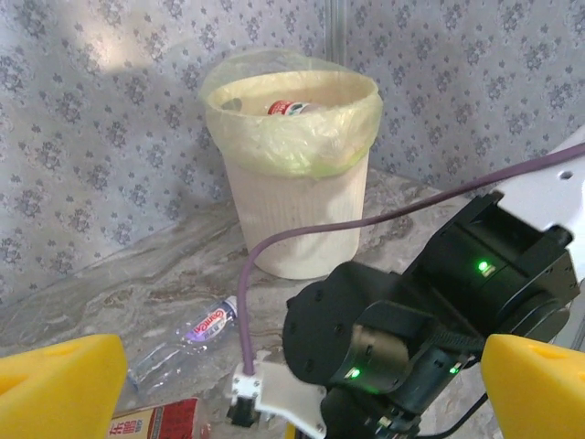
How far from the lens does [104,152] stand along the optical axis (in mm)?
653

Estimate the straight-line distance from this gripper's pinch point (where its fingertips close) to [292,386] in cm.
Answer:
18.6

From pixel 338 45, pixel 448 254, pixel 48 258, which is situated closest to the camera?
pixel 448 254

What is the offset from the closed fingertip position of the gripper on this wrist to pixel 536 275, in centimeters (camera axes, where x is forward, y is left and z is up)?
(9.8, -12.8, 0.5)

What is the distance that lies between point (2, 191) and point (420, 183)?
839mm

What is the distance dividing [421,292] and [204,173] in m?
0.679

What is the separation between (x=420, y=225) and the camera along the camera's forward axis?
29.12 inches

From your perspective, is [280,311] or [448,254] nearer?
[448,254]

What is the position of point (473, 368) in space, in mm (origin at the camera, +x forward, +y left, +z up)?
(470, -234, -196)

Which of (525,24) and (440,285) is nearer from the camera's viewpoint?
(440,285)

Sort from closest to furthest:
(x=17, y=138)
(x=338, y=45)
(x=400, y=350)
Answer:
(x=400, y=350) → (x=17, y=138) → (x=338, y=45)

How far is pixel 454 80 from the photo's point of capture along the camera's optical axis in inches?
31.33

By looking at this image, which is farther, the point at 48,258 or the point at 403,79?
the point at 403,79

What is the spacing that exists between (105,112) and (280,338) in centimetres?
49.2

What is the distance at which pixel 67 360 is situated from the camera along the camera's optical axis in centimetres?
7.4

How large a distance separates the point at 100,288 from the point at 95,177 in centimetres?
20.3

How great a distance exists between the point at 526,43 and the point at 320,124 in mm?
518

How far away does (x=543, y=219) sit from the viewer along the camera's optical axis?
0.205m

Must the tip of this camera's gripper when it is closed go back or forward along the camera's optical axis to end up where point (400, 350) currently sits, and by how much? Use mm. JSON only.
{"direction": "forward", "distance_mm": 103}

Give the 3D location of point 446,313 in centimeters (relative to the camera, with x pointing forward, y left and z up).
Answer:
(21.7, -9.1, -5.7)

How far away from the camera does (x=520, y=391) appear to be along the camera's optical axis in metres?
0.078

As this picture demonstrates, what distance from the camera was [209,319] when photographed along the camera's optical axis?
19.81 inches

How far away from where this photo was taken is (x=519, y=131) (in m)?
0.747

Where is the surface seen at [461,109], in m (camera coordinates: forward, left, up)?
(0.812, -0.374, 0.252)

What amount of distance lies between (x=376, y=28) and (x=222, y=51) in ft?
1.271

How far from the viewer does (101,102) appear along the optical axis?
0.620m

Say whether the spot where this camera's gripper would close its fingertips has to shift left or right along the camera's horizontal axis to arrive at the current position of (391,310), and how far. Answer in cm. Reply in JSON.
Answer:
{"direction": "right", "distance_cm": 4.8}
